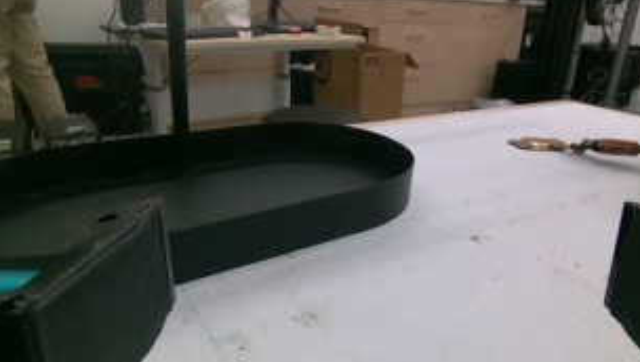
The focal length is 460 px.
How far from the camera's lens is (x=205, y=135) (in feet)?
1.214

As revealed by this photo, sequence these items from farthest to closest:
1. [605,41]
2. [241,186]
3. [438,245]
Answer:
1. [605,41]
2. [241,186]
3. [438,245]

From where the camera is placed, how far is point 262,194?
337 millimetres

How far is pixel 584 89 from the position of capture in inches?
132.84

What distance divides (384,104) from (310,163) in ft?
6.851

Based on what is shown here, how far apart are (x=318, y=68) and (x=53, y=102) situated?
1.295 meters

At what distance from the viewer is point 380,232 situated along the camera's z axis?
0.285 meters

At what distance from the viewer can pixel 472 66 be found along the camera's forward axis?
3222 millimetres

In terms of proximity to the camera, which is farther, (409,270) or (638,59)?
(638,59)

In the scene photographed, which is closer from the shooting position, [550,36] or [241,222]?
[241,222]

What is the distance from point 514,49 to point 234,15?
2383mm

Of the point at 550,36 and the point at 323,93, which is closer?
the point at 550,36

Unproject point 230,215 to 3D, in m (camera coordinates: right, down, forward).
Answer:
(-0.059, 0.023, 0.304)

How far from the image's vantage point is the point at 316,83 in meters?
2.640

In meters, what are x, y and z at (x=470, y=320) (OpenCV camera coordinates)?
(0.070, 0.065, 0.207)

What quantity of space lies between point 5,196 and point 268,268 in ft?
0.619

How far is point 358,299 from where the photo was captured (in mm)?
221

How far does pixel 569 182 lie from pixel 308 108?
45.15 inches

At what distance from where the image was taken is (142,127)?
262.5 centimetres

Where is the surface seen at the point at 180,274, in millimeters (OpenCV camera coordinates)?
(-69, 46, 227)

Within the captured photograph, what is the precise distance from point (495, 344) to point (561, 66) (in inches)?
57.33

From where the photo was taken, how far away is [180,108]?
33.9 cm

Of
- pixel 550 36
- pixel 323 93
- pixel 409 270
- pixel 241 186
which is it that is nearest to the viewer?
pixel 409 270
